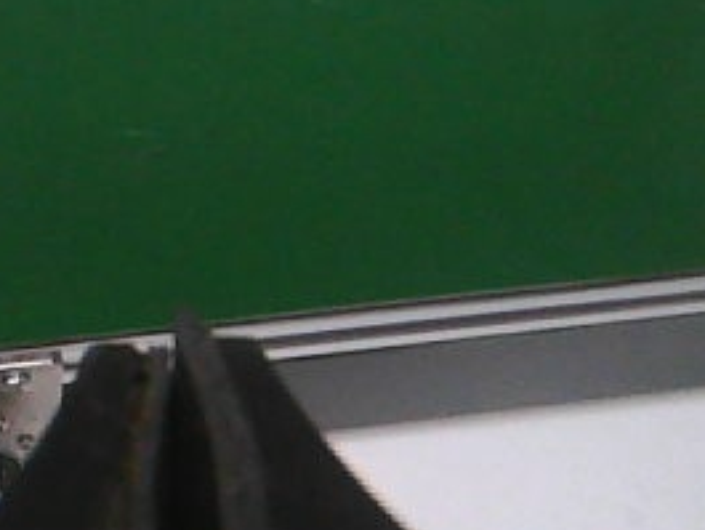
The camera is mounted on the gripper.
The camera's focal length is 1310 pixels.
What's the depth to the spot at pixel [480, 105] (cm)? Answer in JSON.
=> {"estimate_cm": 40.9}
Which is closer to the camera if you compare the spot at pixel [674, 339] and the spot at pixel [238, 456]? Answer in JSON.
=> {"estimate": "spot at pixel [238, 456]"}
The spot at pixel [437, 523] closer than 20 cm to the lens? Answer in JSON.
=> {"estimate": false}
How far back from the lens is the spot at pixel [301, 94] (cm)? Answer in JSON.
=> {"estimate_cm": 40.0}
Check whether the distance from the camera to the spot at pixel [437, 86] exceeds 80 cm. Answer in JSON.
=> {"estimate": false}
Estimate the camera's range to the spot at pixel [67, 94]. Answer in cm. Answer in JSON.
=> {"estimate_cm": 38.4}
